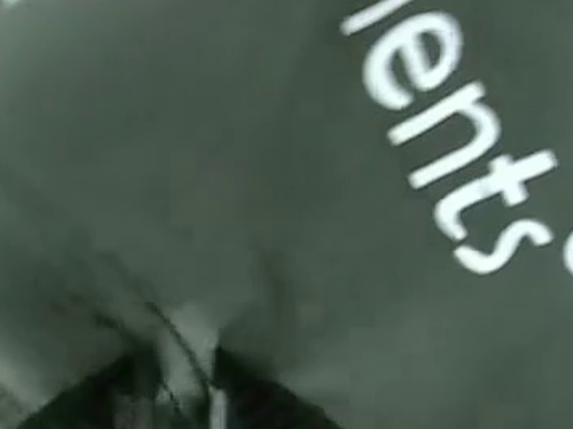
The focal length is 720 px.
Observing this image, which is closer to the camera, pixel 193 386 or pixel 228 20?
pixel 228 20

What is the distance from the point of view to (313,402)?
122 mm

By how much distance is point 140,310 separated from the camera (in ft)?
0.383

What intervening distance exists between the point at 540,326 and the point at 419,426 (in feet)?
0.082

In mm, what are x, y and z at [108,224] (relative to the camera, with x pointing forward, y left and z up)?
(111, 28, -1)

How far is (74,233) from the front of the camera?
4.36 inches

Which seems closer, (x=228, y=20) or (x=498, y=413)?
(x=228, y=20)

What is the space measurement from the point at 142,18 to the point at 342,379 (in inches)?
2.56

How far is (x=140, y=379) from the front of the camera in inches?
4.69

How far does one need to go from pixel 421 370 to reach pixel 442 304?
0.012m

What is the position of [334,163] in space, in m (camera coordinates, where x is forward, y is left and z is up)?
(0.109, -0.007, 0.007)

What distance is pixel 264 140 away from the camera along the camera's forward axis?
0.107 meters

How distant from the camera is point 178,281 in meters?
0.115

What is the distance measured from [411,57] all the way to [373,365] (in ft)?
0.160

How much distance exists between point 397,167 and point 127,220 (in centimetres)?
4.1

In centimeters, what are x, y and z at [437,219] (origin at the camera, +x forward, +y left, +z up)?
(11.2, -2.2, -0.1)

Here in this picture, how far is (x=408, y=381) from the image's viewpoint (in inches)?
4.74

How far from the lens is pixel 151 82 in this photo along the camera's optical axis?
0.102 metres

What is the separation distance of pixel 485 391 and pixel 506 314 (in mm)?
14

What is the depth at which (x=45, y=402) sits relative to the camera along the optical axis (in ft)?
0.392
